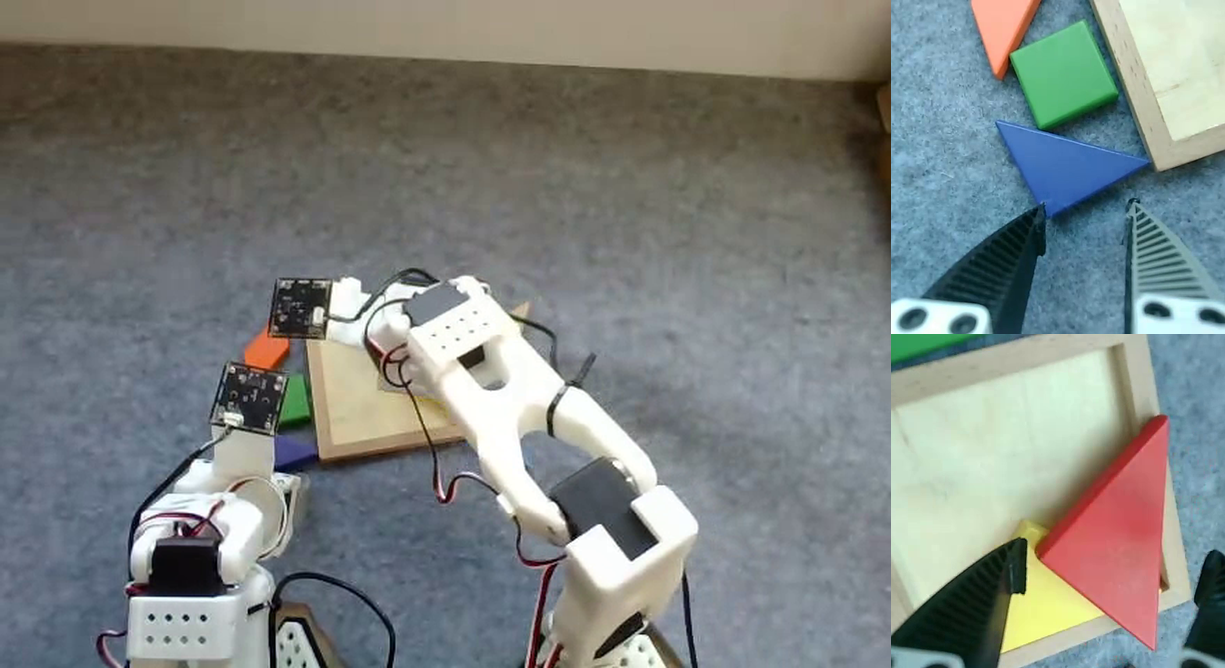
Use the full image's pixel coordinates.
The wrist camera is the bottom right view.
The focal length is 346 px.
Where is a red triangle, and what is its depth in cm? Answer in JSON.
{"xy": [1113, 537], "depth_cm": 12.6}
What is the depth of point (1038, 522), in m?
0.135
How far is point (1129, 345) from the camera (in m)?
0.121
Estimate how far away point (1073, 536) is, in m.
0.122
